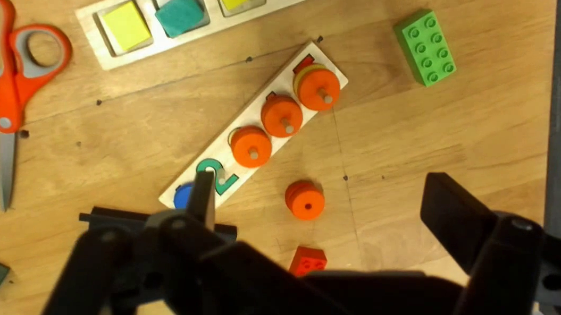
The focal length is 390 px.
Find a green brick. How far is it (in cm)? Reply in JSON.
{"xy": [425, 48], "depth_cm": 35.1}
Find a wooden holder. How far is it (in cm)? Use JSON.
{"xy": [253, 113], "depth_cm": 36.7}
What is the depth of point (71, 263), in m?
0.10
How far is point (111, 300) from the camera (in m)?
0.09
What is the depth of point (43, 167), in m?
0.38
